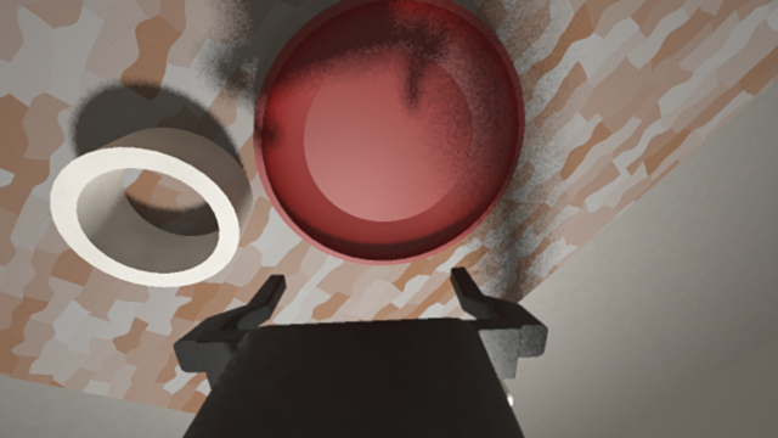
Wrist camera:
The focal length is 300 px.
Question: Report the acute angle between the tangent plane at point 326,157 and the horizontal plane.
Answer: roughly 0°

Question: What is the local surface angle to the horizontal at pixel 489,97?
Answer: roughly 32°

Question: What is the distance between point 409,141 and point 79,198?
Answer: roughly 8.4 inches

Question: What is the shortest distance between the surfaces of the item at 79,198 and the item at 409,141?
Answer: roughly 0.6 inches

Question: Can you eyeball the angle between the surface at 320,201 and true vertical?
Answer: roughly 67°

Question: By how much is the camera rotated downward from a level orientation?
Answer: roughly 59°

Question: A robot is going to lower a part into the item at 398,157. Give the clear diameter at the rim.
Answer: roughly 7.4 inches

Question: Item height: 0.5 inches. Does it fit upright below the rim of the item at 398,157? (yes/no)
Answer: yes

